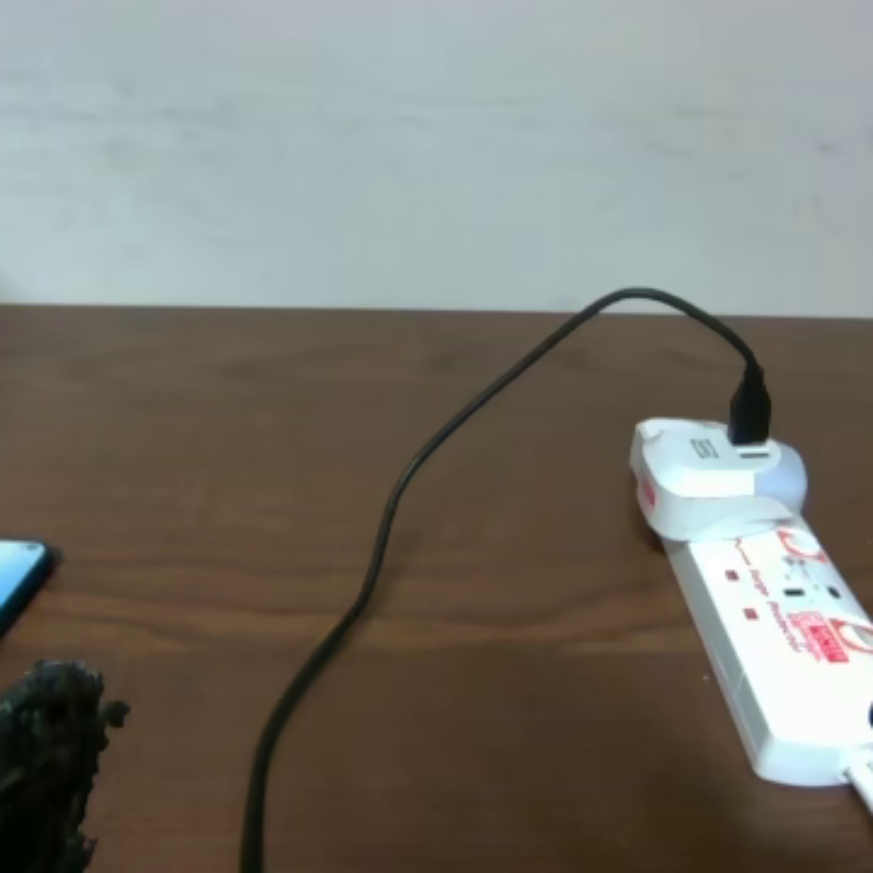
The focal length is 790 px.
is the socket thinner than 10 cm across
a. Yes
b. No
a.
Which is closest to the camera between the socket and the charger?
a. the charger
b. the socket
b.
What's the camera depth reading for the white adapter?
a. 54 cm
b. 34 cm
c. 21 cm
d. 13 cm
b.
